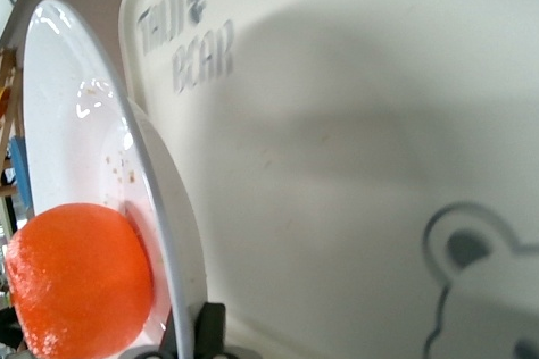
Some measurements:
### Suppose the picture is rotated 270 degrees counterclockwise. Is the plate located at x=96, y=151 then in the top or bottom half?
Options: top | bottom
top

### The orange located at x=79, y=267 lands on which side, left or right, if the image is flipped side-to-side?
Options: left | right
right

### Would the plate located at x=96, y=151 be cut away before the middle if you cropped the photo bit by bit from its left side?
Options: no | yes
yes

